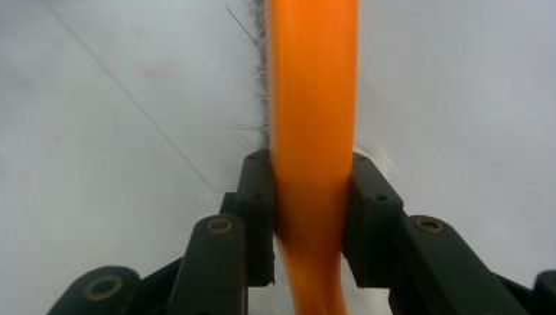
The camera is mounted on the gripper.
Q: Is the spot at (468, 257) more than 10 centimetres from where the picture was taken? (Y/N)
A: N
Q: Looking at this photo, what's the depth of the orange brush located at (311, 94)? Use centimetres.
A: roughly 8.2 centimetres
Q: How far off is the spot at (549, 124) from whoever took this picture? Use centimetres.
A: roughly 12.9 centimetres
